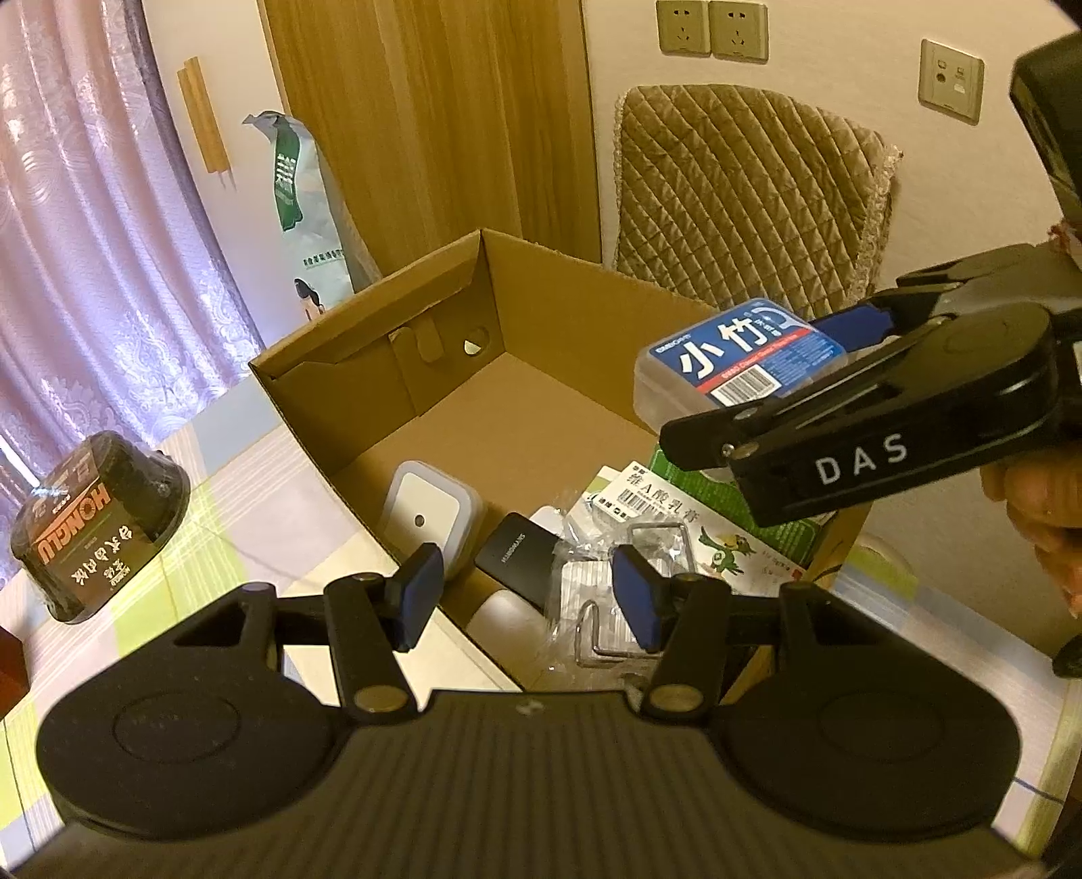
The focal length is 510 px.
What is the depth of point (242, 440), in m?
0.435
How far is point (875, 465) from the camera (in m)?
0.083
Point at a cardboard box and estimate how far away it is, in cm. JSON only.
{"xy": [389, 379], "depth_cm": 38.1}
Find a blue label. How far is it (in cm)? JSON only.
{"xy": [753, 352], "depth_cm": 17.7}
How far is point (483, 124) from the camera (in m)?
0.590
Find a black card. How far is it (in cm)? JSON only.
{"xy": [516, 556], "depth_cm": 26.5}
